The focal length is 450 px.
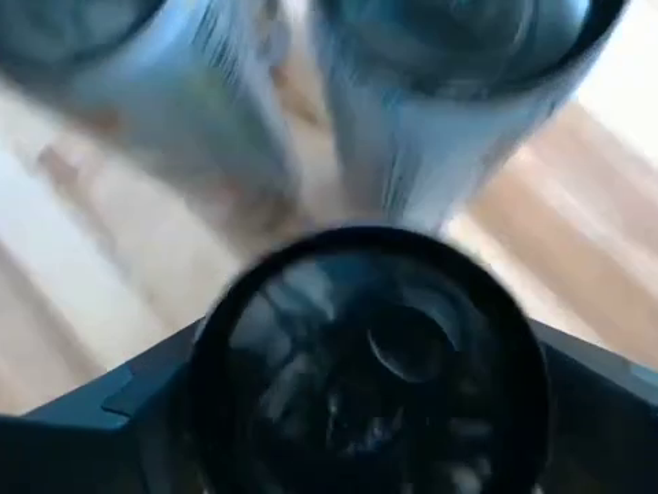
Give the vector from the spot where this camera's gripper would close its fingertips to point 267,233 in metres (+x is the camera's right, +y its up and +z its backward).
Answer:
(-0.041, 0.025, -0.121)

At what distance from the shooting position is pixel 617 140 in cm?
22.4

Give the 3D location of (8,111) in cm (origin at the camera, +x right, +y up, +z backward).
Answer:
(-18.5, 7.8, -25.2)

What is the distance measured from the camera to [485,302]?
0.08 metres

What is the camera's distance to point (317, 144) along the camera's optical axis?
9.27 inches

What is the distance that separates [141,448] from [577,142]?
0.783ft

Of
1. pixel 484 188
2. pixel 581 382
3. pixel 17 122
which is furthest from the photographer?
pixel 17 122

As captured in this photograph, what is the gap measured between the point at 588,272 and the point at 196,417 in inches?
8.04

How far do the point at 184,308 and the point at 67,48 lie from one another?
0.16 metres

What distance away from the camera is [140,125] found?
0.10 m

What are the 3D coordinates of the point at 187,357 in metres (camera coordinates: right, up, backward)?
(-0.024, -0.019, -0.076)

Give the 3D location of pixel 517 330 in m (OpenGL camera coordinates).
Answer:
(0.034, -0.015, -0.081)

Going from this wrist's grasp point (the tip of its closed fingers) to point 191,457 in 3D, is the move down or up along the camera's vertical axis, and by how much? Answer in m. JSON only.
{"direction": "down", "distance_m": 0.018}

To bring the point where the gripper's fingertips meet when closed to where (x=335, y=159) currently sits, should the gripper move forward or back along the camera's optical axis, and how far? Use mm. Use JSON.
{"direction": "forward", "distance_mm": 124}

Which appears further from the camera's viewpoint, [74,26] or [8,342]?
[8,342]

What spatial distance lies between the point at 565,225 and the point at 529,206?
19mm

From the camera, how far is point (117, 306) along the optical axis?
0.754 ft

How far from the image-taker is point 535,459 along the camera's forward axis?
7.6 cm

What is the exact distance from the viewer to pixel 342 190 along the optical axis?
0.23 m

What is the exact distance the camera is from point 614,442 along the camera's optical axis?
0.211ft

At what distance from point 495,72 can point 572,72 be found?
0.043 feet

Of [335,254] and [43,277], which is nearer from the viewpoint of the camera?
[335,254]

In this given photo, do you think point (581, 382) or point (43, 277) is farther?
point (43, 277)

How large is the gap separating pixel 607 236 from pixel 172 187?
0.22 m

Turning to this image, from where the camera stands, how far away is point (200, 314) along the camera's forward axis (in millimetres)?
226

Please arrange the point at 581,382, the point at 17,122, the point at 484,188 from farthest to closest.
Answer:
the point at 17,122 > the point at 484,188 > the point at 581,382

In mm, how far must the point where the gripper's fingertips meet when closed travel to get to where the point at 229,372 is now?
40
